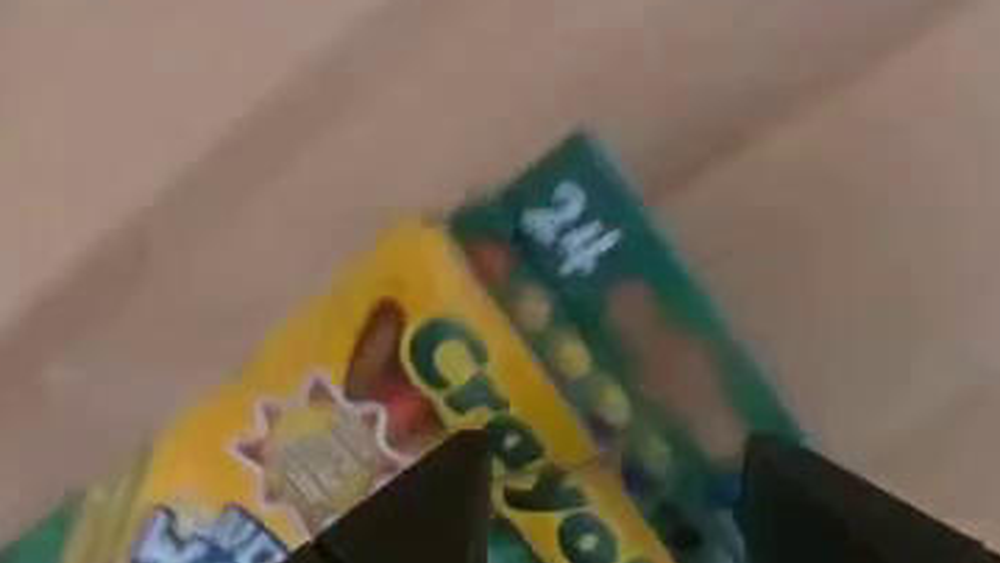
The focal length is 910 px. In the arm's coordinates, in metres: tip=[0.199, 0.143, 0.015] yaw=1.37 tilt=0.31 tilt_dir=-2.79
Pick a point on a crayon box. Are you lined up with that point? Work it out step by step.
Crayon box: pixel (566, 536)
Where the gripper would land: (636, 462)
Offset right in the image ≈ -0.007 m
Offset up in the image ≈ -0.009 m
Image right, in the arm's axes = (cos(yaw), sin(yaw)) = (cos(1.37), sin(1.37)) = (0.199, 0.980)
Image up, in the arm's axes = (-sin(yaw), cos(yaw)) = (-0.980, 0.199)
Move = offset right × image right + offset up × image up = -0.007 × (0.199, 0.980) + (-0.009) × (-0.980, 0.199) = (0.007, -0.009) m
Goal = tip + move = (0.199, 0.143) + (0.007, -0.009) = (0.206, 0.134) m
Distance to move = √(0.007² + (-0.009)²) = 0.011 m
Lined up (within 0.02 m)? 0.011 < 0.02, so yes
